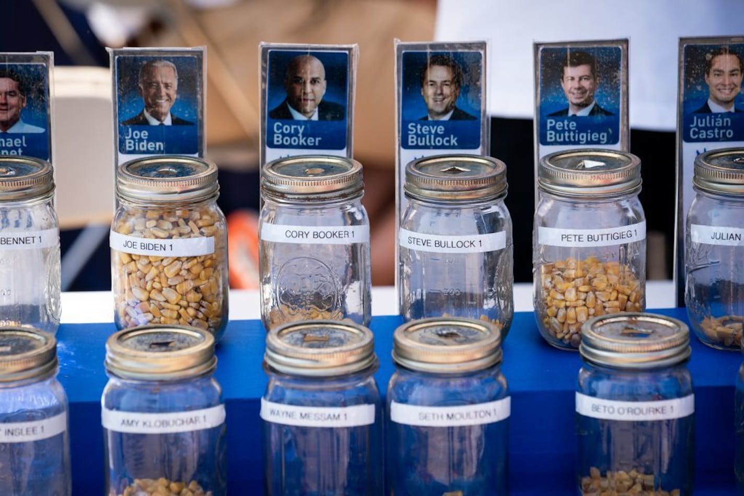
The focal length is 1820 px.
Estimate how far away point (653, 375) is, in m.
1.174
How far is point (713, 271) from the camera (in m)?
1.319
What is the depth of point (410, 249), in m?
1.297
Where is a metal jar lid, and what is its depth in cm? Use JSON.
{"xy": [320, 349], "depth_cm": 114.7}
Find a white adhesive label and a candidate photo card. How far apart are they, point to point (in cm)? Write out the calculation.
White adhesive label: pixel (163, 421), depth ≈ 115.1 cm
Candidate photo card: pixel (440, 103), depth ≈ 137.9 cm
Difference in the image plane ≈ 28.7 cm
Depth difference = 137.9 - 115.1 = 22.8 cm
Total distance = √(difference in the image plane² + depth difference²) = √(28.7² + 22.8²) = 36.7 cm
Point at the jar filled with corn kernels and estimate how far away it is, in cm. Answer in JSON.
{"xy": [586, 241], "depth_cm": 128.0}
